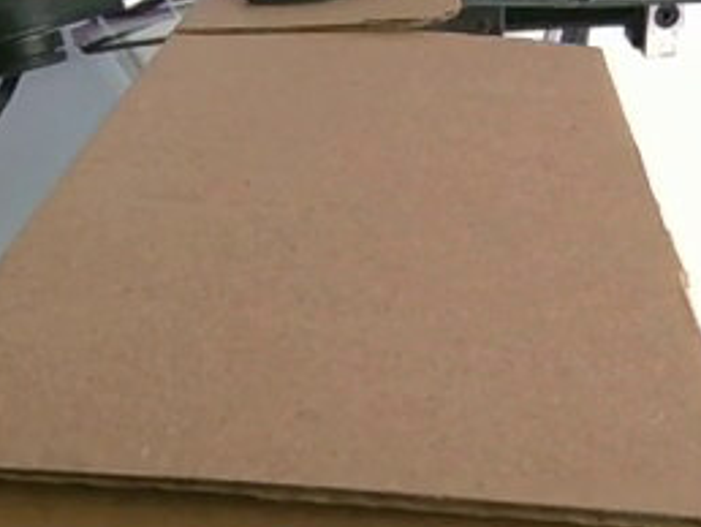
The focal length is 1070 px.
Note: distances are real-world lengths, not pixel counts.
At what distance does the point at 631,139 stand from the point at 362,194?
3.5 centimetres

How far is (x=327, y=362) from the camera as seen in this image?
3.10 inches

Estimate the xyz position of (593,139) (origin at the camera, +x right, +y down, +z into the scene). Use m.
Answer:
(0.027, -0.014, 0.120)

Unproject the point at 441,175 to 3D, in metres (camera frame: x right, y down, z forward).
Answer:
(0.009, -0.009, 0.109)

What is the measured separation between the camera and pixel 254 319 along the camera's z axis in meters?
0.084

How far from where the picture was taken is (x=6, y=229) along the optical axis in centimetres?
65.6

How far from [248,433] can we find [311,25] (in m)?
0.098

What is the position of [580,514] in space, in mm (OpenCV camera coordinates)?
(15, 16, 65)

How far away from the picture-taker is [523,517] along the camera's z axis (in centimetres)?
6.6

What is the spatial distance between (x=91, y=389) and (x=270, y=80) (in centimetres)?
6.7

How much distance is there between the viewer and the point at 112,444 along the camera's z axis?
7.0cm

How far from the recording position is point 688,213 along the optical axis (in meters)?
1.318

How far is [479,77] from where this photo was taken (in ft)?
0.445

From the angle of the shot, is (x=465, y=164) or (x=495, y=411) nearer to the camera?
(x=495, y=411)

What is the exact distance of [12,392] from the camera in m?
0.075

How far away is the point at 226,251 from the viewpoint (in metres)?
0.094

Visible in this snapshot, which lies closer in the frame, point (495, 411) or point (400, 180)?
point (495, 411)

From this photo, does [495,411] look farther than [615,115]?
No
